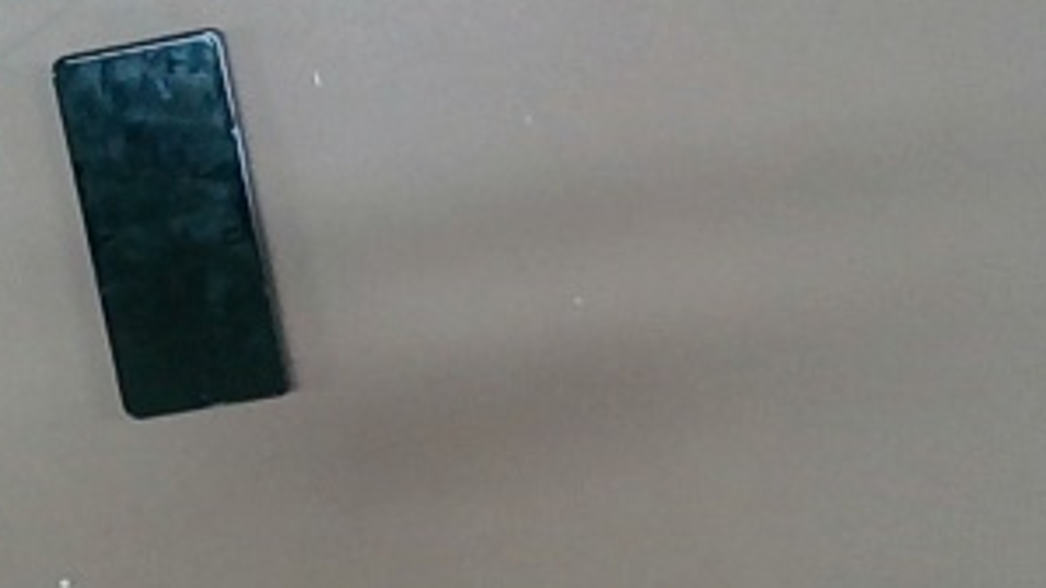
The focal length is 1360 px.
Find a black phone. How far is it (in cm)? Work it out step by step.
Pixel: (152, 120)
Endpoints: (134, 42), (209, 405)
Span in pixels = √((209 − 134)² + (405 − 42)²) = 371 px
Physical span ≈ 15.8 cm
Depth = focal length × physical span ÷ span in pixels = 1360 × 15.8 ÷ 371 = 57.9 cm
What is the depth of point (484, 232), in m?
0.576
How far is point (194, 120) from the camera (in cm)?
56.6
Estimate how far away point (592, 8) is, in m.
0.562
